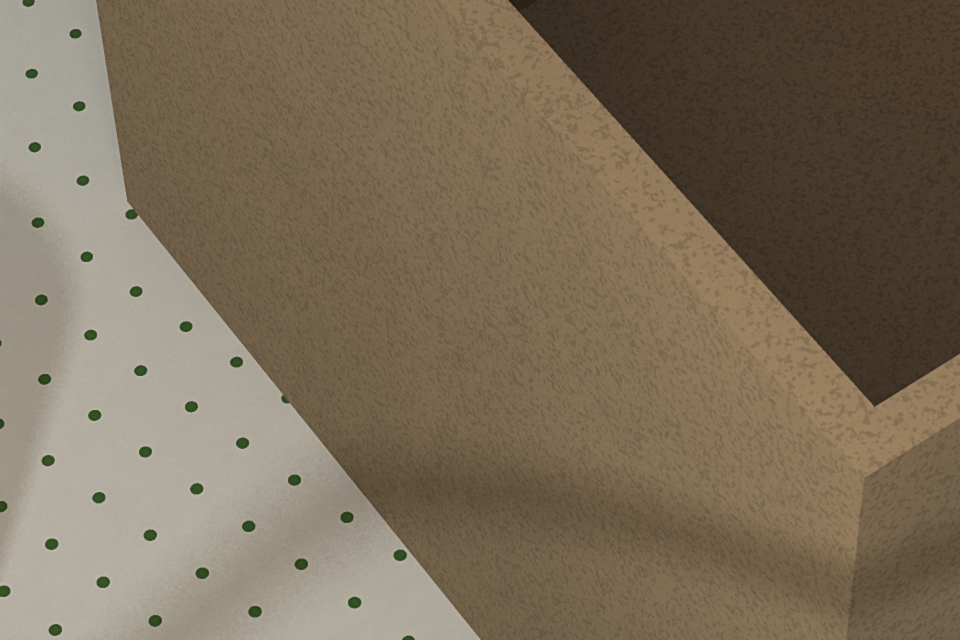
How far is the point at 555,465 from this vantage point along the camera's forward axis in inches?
31.46

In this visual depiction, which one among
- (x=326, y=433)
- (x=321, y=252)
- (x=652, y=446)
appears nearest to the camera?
(x=652, y=446)

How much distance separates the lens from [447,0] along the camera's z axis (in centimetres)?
72.4

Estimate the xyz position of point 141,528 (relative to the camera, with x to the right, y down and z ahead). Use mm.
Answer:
(-75, 46, 921)

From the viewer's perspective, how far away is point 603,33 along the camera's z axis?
992mm

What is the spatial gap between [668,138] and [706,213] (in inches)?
0.92

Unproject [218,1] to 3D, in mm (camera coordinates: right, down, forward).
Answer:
(-53, -64, 833)

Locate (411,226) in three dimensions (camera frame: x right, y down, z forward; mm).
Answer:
(-13, -18, 800)

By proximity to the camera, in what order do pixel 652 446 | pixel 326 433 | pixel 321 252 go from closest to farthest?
pixel 652 446
pixel 321 252
pixel 326 433

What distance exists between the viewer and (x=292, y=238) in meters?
0.872

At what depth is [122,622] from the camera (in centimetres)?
90.8

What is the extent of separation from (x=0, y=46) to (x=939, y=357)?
239 millimetres

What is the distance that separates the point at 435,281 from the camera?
80.5 cm

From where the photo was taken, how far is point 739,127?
0.976 m

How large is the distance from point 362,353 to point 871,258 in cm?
14.4

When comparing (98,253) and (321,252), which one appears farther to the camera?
(98,253)

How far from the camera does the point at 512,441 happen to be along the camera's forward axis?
0.814 metres

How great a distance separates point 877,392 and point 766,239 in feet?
0.159

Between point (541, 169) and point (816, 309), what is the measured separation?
23.5cm

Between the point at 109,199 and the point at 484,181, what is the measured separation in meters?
0.237

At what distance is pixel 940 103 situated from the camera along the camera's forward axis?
97.9cm

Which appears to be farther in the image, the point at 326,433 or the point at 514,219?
the point at 326,433
